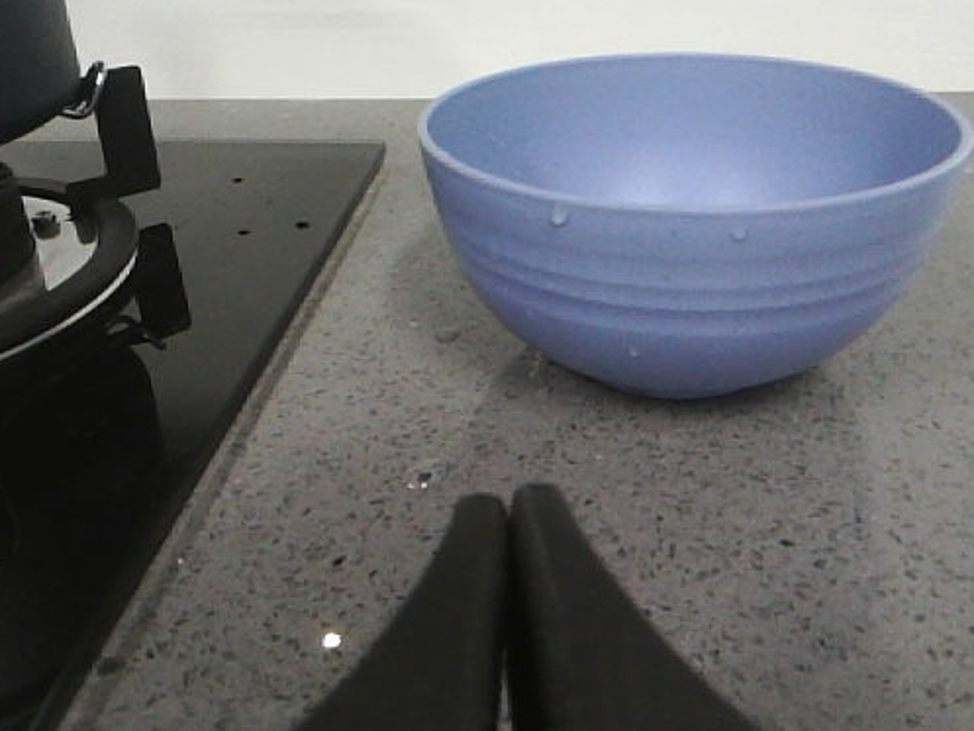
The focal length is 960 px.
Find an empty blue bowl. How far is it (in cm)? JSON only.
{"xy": [698, 214], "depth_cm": 19.7}
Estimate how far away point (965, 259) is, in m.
0.354
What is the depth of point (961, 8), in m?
0.555
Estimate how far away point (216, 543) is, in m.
0.224
